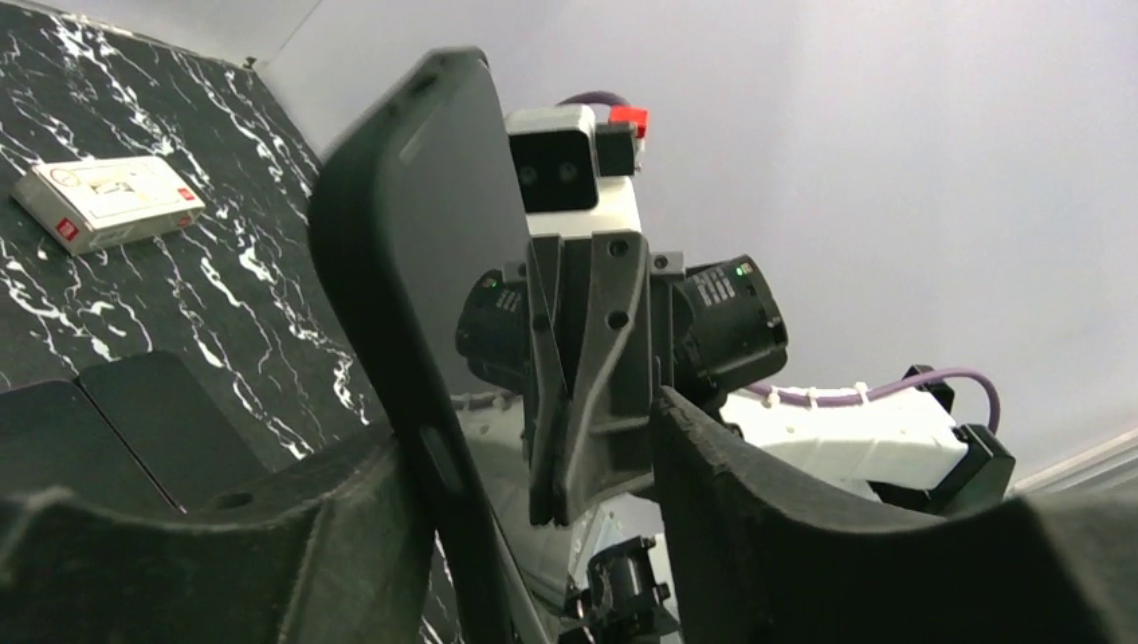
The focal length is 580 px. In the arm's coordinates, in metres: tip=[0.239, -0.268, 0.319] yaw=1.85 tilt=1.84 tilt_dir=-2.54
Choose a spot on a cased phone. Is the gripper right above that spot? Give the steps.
Cased phone: pixel (403, 269)
Where the gripper would land: below the picture
Error right in the picture ≈ -0.053 m
Error up in the picture ≈ -0.049 m (as if seen from straight overhead; perspective puts the point's pixel above the landing spot)
Picture right, in the arm's axes = (cos(yaw), sin(yaw)) = (cos(1.85), sin(1.85)) = (-0.276, 0.961)
Picture up, in the arm's axes = (-sin(yaw), cos(yaw)) = (-0.961, -0.276)
Move = error right × picture right + error up × picture up = -0.053 × (-0.276, 0.961) + (-0.049) × (-0.961, -0.276) = (0.062, -0.037) m
New position = tip + move = (0.239, -0.268) + (0.062, -0.037) = (0.301, -0.305) m
Length of the move = √(0.062² + (-0.037)²) = 0.072 m
Lined up (within 0.02 m)? 0.072 ≥ 0.02, so no
